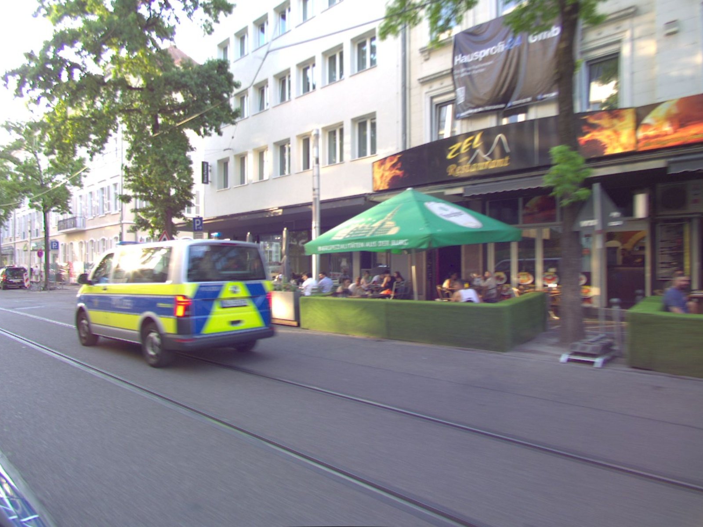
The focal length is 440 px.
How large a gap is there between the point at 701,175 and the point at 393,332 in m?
7.75

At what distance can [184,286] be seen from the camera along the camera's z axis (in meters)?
6.07

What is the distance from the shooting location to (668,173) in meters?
10.1

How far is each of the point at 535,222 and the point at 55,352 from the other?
1220cm

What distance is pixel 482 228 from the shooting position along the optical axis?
32.3 ft

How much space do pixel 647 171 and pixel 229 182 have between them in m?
19.3

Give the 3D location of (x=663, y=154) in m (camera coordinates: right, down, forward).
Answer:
(6.24, -2.12, 8.90)

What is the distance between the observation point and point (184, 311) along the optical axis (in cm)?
601

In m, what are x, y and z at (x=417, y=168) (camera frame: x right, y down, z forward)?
(1.90, -2.69, 12.77)

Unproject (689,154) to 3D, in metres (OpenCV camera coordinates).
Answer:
(6.46, -2.03, 8.53)

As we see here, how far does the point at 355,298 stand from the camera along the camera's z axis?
10.4m

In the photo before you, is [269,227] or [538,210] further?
[269,227]

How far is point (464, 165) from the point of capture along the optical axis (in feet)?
38.4

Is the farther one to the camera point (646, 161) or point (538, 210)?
point (538, 210)

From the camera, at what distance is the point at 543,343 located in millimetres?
8627

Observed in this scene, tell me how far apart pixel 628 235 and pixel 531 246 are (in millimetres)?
3222

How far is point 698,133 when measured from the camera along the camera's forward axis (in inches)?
339

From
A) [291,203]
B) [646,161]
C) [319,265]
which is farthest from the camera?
[291,203]

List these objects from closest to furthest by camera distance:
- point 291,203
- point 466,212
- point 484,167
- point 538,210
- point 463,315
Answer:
point 463,315 < point 466,212 < point 484,167 < point 538,210 < point 291,203

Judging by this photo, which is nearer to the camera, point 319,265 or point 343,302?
point 343,302

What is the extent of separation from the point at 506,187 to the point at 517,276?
3.58 m

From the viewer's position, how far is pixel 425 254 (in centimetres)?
1532

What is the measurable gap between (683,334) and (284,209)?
42.1 ft
